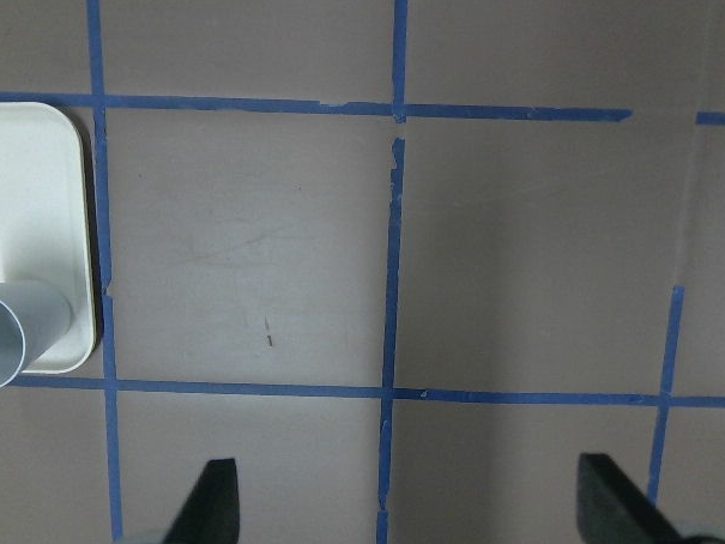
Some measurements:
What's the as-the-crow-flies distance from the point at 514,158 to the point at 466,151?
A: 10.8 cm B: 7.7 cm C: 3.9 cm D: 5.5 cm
C

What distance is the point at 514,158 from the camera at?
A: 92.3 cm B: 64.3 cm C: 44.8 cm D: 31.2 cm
C

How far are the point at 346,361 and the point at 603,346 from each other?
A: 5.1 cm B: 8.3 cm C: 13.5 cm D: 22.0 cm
D

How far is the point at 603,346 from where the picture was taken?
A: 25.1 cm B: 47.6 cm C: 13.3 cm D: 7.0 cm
B

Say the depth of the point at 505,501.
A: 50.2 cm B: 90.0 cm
A

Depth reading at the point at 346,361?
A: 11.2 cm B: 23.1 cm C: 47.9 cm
C

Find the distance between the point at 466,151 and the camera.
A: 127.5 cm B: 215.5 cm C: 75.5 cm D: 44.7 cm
D

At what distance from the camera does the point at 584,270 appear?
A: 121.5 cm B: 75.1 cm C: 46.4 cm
C

